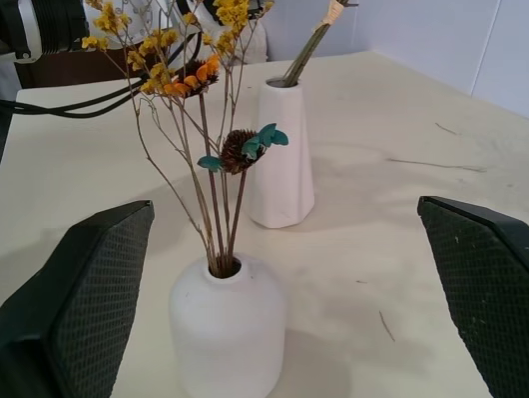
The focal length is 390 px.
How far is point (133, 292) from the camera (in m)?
0.09
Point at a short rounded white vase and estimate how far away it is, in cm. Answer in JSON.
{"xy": [227, 322], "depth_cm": 21.2}
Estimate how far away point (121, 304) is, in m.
0.08
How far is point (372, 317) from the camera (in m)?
0.32
